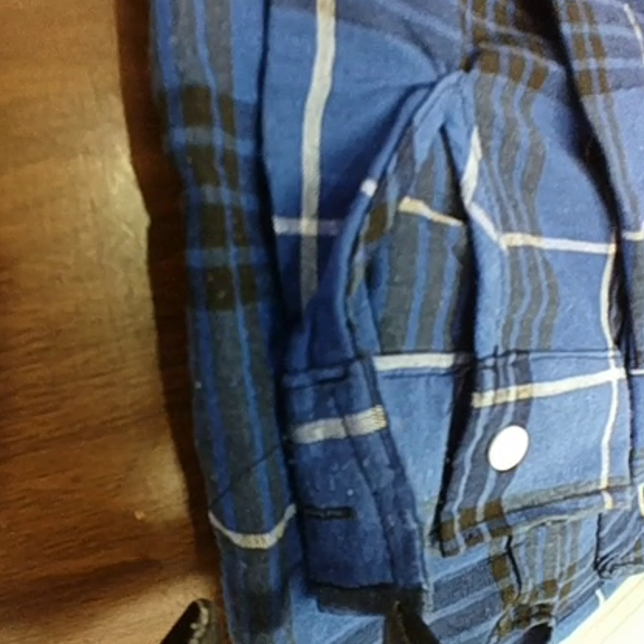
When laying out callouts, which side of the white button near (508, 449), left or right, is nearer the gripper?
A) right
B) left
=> B) left
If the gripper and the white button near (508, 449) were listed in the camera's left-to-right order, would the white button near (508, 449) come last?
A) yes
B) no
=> A) yes
